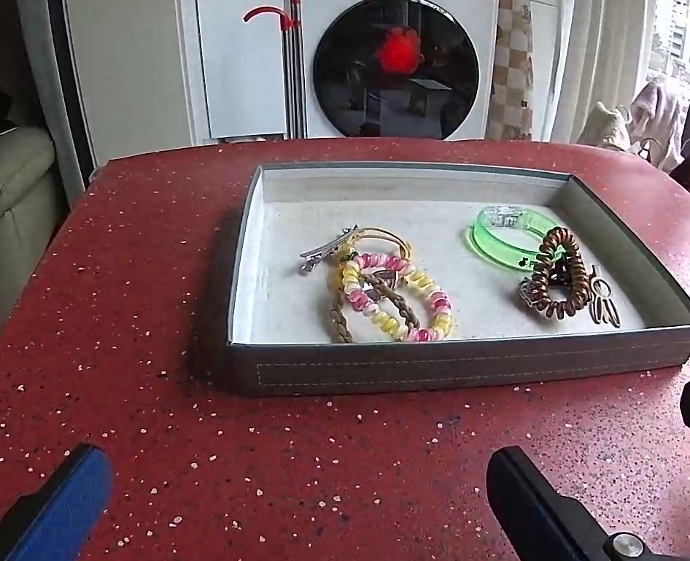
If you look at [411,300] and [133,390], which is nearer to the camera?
[133,390]

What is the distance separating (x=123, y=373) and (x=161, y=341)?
1.21 inches

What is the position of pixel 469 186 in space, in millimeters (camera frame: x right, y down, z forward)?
(111, -84, 384)

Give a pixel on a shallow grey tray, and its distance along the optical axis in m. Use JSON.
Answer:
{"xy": [467, 367], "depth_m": 0.213}

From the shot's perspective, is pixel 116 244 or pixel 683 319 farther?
pixel 116 244

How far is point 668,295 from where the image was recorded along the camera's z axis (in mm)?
259

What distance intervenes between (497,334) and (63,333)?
0.889ft

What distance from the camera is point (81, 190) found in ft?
3.263

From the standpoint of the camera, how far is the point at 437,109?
4.252 ft

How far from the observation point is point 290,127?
1.103m

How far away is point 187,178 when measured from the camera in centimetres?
42.8

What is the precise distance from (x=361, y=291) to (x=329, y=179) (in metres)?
0.155

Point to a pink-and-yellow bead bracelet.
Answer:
(398, 298)

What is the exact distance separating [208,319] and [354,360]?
0.106m

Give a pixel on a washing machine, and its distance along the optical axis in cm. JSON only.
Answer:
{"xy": [394, 45], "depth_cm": 116.2}

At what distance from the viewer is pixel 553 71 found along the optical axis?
4.565ft

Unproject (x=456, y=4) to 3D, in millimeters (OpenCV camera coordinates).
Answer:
(341, -800, 1099)

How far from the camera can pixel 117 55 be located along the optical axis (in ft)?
2.662

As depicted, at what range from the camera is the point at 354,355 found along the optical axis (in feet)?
0.656

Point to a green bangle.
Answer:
(506,249)

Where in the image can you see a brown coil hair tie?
[550,274]
